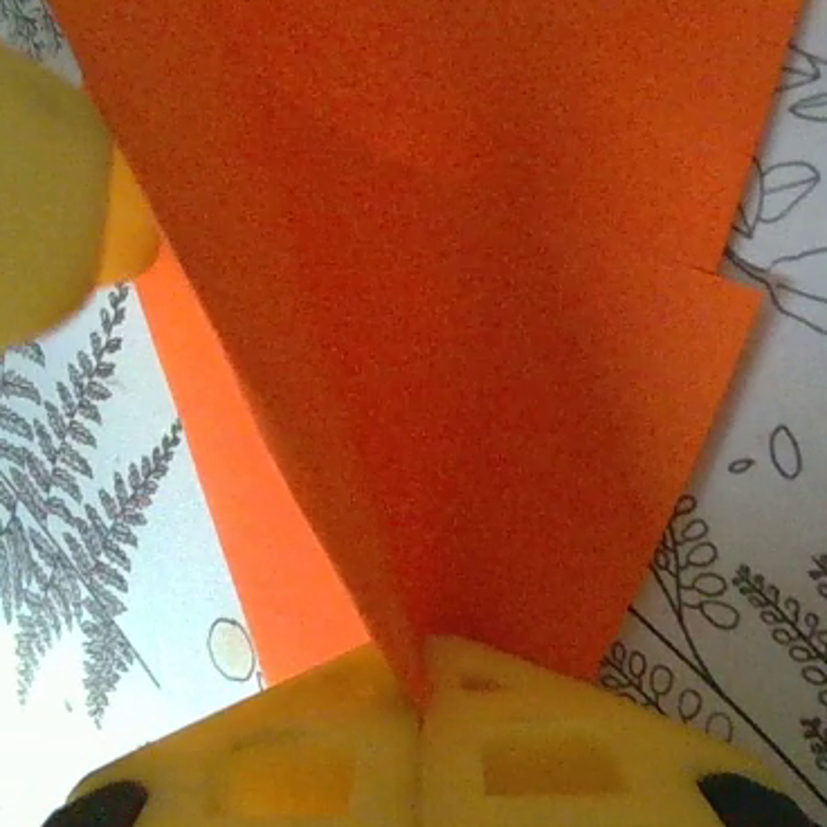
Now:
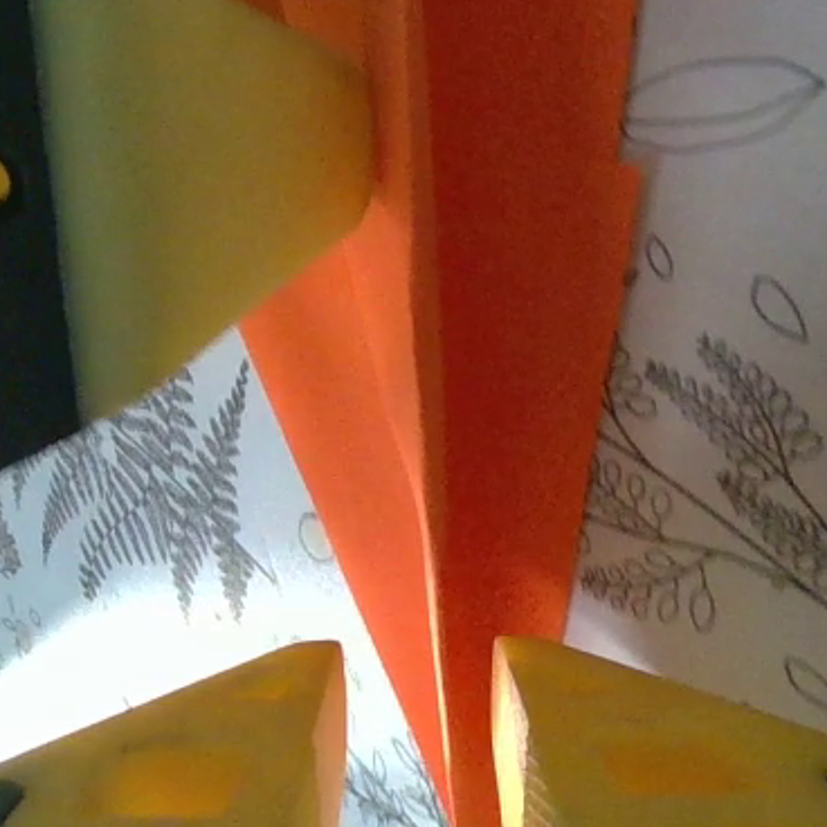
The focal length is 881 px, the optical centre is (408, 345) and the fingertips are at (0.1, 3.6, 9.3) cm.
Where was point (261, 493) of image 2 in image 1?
[165, 578]
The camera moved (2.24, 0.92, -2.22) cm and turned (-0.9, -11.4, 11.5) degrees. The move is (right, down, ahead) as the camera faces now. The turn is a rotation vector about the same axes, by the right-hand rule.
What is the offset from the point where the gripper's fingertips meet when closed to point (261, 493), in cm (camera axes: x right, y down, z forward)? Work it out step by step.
In image 1: (165, 578)
Lens distortion: small
Without the rotation = (165, 578) rotated by (0.9, 11.4, -11.5) degrees = (393, 582)
Parallax in x = 393 - 261 = 132 px
Pixels from centre = 393 - 408 = -15 px
Depth = (focal length × move right - pixels from centre × move ahead) / parallax = (881 × 2.24 - (-15) × (-2.22)) / 132 = (1973.44 - 33.3) / 132 = 1940.14 / 132 = 14.7 cm
Right of the camera = (x - centre x) × depth / focal length = (261 - 408) × 14.7 / 881 = -2.5 cm
Down from the camera = (y - centre y) × depth / focal length = (493 - 345) × 14.7 / 881 = 2.5 cm
From the fingertips = (right, down, depth) - fingertips = (-2.5, 2.5, 14.7) - (0.1, 3.6, 9.3) = (-2.6, -1.1, 5.4) cm
Between the fingers? no
